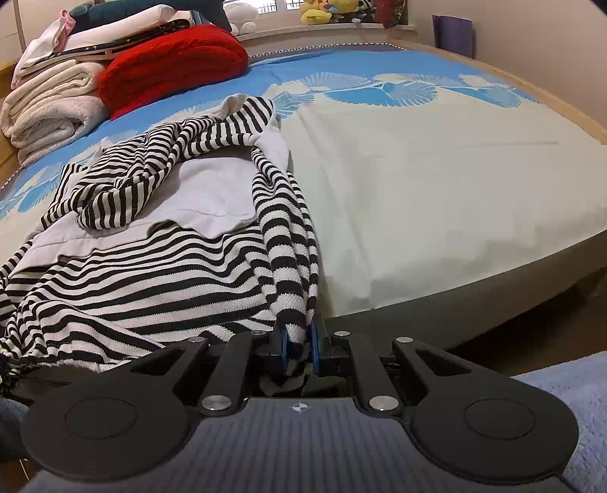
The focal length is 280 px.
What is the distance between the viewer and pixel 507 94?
544 millimetres

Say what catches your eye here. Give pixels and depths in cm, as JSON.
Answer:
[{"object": "pale sheet", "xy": [436, 181], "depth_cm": 28.8}]

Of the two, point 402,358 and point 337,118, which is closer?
point 402,358

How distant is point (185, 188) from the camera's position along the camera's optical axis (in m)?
0.320

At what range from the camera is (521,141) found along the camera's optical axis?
0.353 m

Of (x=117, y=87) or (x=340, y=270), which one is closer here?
(x=340, y=270)

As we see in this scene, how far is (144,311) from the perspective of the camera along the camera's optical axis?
0.193 meters

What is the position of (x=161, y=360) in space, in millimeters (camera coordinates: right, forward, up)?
(-44, 77, -33)

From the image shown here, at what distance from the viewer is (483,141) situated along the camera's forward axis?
35.5cm

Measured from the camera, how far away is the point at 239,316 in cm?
18.2

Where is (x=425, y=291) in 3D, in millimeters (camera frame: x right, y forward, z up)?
(94, 200, -29)

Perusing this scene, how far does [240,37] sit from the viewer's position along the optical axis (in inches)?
44.28

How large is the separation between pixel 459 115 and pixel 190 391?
575mm

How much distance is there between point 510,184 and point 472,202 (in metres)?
0.085

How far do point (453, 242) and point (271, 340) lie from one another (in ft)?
0.636

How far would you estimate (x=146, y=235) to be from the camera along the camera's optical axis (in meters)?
0.265

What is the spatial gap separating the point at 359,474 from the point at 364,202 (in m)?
0.257

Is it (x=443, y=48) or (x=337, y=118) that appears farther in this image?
(x=443, y=48)
